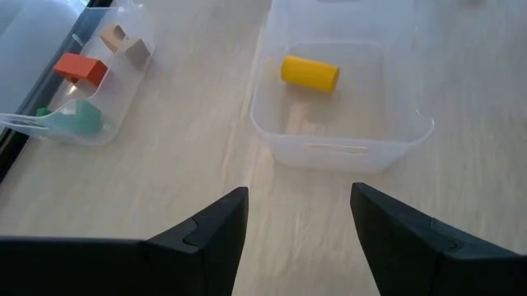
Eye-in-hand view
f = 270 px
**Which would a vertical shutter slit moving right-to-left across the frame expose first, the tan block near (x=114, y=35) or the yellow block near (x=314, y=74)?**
the yellow block

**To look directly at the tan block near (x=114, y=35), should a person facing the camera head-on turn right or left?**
right

